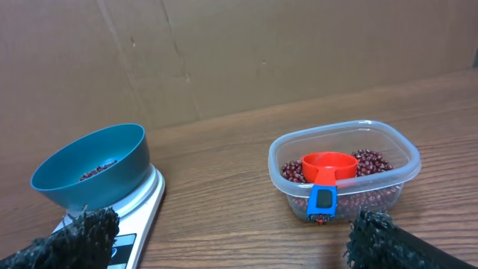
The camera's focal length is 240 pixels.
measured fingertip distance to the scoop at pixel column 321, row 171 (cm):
19.0
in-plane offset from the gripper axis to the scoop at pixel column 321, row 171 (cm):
right: 9.0 and down: 7.5
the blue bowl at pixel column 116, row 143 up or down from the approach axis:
down
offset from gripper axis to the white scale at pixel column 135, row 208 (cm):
left: 14.9 and down: 17.4
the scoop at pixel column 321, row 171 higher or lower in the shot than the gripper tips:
higher
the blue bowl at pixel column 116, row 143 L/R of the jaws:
left
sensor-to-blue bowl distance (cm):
44.6
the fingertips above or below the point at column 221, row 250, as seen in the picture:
above
